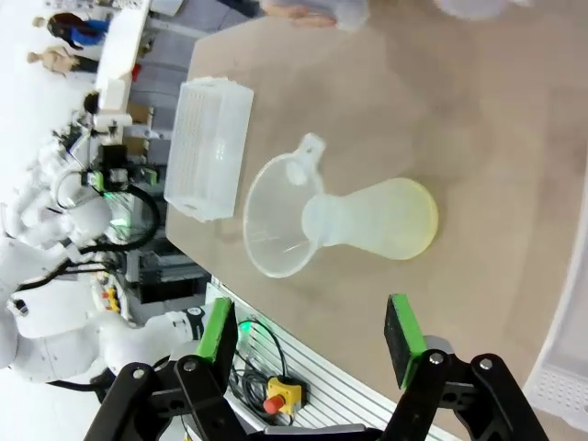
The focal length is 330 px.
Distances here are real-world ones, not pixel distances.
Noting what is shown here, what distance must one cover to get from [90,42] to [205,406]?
449.4 cm

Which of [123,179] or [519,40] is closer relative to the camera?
[519,40]

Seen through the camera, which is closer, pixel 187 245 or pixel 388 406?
pixel 388 406

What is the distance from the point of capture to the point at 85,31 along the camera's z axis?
2855 mm

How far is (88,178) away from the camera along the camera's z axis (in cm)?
46.8

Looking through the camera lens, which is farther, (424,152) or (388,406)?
(388,406)

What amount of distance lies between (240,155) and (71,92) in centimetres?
422.0

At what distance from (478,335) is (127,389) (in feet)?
1.269

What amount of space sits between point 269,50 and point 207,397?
0.653 meters

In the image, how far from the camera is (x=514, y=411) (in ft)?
0.218

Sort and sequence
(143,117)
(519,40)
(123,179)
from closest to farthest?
1. (519,40)
2. (123,179)
3. (143,117)

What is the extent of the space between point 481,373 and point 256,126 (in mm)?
610

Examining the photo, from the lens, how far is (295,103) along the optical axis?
1.817ft

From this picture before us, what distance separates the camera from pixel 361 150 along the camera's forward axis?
1.520 feet

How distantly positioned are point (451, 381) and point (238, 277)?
62.2 centimetres

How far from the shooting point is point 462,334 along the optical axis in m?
0.360

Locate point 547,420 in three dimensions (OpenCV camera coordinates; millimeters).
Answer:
(302, 237, 264)

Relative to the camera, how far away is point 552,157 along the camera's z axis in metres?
0.281

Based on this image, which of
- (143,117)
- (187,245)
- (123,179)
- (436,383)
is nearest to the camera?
(436,383)

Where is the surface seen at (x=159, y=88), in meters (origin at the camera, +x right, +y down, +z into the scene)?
(-1.571, -1.544, 3.341)

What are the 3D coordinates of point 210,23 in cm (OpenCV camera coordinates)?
(-75.2, -174.8, 245.6)

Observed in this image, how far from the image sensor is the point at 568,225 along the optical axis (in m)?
0.271

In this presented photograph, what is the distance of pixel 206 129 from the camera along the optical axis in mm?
761
